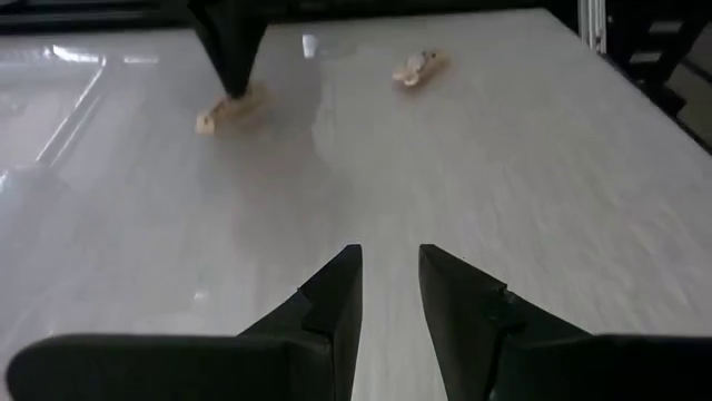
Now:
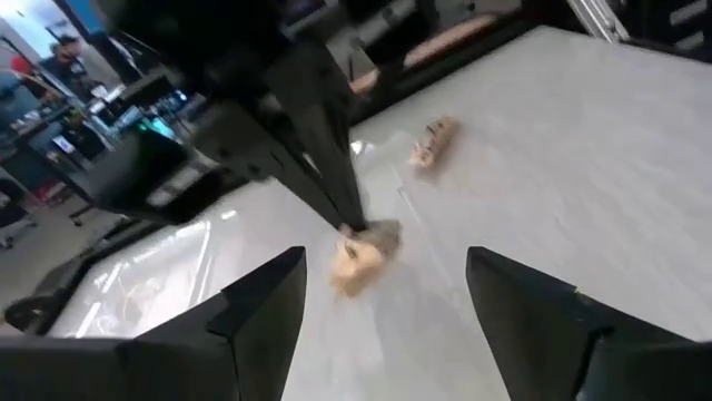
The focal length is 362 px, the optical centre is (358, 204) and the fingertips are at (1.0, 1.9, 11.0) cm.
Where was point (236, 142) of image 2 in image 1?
out of view
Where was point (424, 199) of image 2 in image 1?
[392, 115]
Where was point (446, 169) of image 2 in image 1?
[425, 96]
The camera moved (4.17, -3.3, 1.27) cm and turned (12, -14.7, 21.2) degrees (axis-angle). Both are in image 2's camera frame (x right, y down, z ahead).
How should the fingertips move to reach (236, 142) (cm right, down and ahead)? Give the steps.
Match in image 1: out of view, so can't triangulate
Depth ≈ 15.6 cm
Right of the camera = (x − centre x) × depth / focal length = (236 − 358) × 15.6 / 362 = -5.3 cm
Down from the camera = (y − centre y) × depth / focal length = (142 − 204) × 15.6 / 362 = -2.7 cm
Offset = (right, down, depth) − fingertips = (-5.3, -2.7, 15.6) − (1.0, 1.9, 11.0) = (-6.3, -4.6, 4.6) cm
Is that point where the fingertips would close? no
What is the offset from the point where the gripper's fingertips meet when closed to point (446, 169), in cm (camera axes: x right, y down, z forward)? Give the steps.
Match in image 1: (425, 96)
Lens distortion: small
With the camera's turn undone = (425, 96) rotated by (-12, 14.7, -21.2) degrees = (488, 135)
Parallax in x = 488 − 446 = 42 px
Pixels from centre = 488 − 358 = 130 px
Depth = (focal length × move right − pixels from centre × move ahead) / parallax = (362 × 4.17 − 130 × 1.27) / 42 = (1509.54 − 165.1) / 42 = 1344.44 / 42 = 32.0 cm
Right of the camera = (x − centre x) × depth / focal length = (446 − 358) × 32.0 / 362 = 7.8 cm
Down from the camera = (y − centre y) × depth / focal length = (169 − 204) × 32.0 / 362 = -3.1 cm
Offset = (right, down, depth) − fingertips = (7.8, -3.1, 32.0) − (1.0, 1.9, 11.0) = (6.8, -5.0, 21.0) cm
Is that point where the fingertips would close? no
